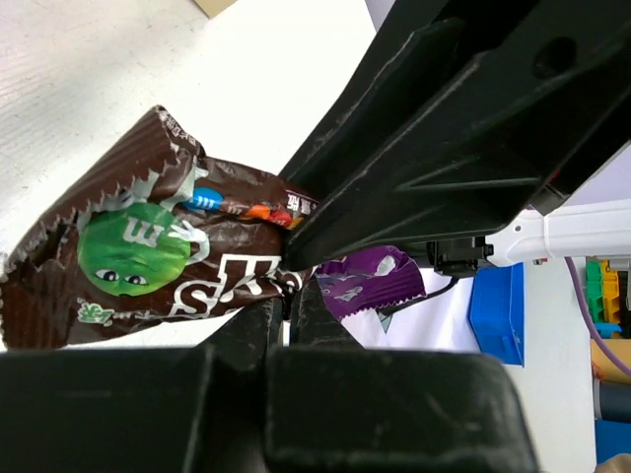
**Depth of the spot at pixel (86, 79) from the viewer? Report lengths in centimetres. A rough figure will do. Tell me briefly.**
Around 25 centimetres.

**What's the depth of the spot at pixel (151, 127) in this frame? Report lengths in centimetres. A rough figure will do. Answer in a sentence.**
The camera is 8 centimetres from the spot at pixel (151, 127).

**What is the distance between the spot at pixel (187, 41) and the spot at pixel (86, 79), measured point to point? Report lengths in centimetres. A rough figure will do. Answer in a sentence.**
I'd say 10 centimetres.

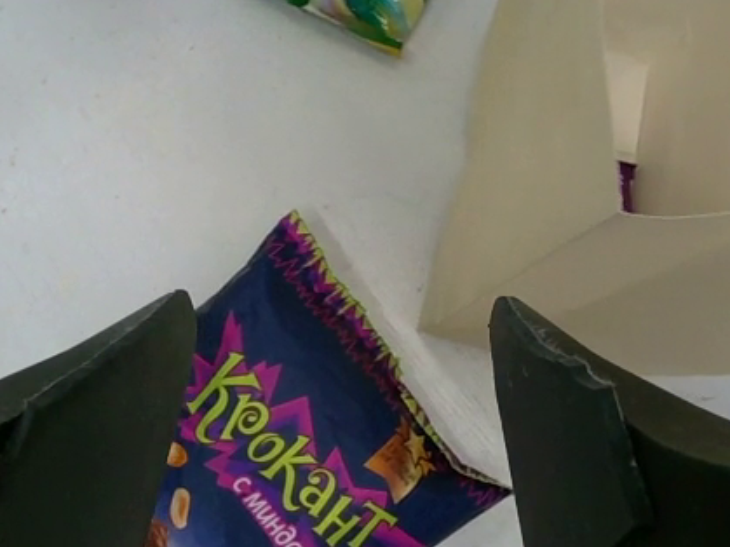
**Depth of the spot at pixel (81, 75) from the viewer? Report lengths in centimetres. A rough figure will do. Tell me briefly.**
Around 44 centimetres.

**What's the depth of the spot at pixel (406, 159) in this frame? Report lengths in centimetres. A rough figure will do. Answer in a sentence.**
The camera is 43 centimetres from the spot at pixel (406, 159).

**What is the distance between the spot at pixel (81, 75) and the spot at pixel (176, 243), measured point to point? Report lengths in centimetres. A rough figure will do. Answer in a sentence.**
I'd say 13 centimetres.

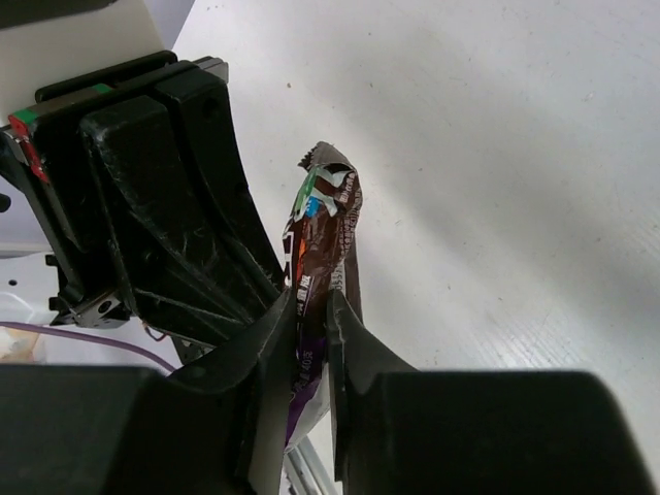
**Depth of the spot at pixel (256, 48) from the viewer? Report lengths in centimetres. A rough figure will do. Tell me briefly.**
Around 46 centimetres.

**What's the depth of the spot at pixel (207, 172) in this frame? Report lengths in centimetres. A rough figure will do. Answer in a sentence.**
The camera is 14 centimetres from the spot at pixel (207, 172).

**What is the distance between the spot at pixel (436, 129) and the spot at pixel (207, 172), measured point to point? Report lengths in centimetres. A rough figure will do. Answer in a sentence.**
I'd say 22 centimetres.

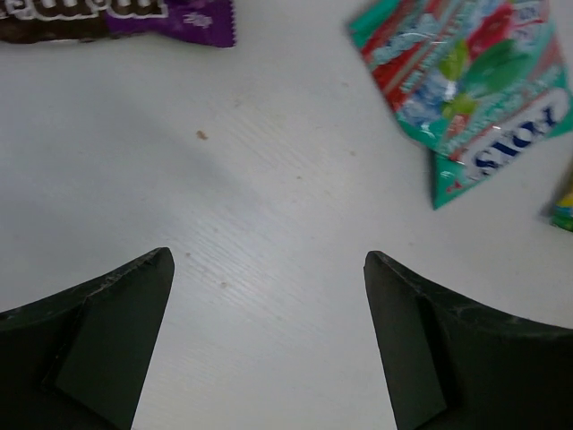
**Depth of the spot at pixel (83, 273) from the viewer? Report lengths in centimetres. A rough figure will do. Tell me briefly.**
Around 22 centimetres.

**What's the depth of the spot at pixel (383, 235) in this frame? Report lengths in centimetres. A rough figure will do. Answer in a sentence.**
The camera is 28 centimetres from the spot at pixel (383, 235).

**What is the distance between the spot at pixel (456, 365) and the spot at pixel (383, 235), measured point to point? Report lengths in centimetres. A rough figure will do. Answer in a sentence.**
I'd say 21 centimetres.

